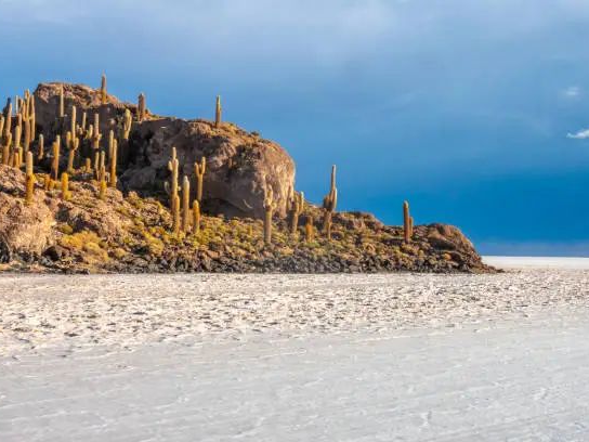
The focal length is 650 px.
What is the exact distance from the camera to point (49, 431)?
14.0ft

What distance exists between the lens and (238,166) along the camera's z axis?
33.7 metres

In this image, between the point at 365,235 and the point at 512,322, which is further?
the point at 365,235

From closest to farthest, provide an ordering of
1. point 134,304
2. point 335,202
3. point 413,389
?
point 413,389 < point 134,304 < point 335,202

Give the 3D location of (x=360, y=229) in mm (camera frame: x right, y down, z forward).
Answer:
(3380, 419, 33442)

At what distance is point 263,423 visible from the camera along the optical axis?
4.49 m

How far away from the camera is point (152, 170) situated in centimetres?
3381

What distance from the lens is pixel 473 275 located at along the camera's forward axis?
26128 millimetres

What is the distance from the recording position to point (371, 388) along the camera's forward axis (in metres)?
5.58

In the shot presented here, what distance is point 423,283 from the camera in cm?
2020

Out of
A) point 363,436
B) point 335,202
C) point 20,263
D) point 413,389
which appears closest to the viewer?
point 363,436

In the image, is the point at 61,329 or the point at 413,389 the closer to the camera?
the point at 413,389

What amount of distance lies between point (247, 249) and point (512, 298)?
15202 mm

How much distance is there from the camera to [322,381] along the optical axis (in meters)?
5.81

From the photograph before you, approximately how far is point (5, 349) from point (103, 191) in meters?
21.4

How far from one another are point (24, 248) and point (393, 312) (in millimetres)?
16192

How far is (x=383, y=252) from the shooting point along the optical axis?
99.5 ft

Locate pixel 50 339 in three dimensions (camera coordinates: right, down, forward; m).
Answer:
(-2.98, 1.45, 7.96)

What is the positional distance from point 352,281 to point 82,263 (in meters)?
9.76

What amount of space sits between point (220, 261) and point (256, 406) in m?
21.6

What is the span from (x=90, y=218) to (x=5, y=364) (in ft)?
67.8

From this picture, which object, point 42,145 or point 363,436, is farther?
point 42,145

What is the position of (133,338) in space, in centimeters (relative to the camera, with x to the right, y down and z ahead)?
(-201, 147, 813)
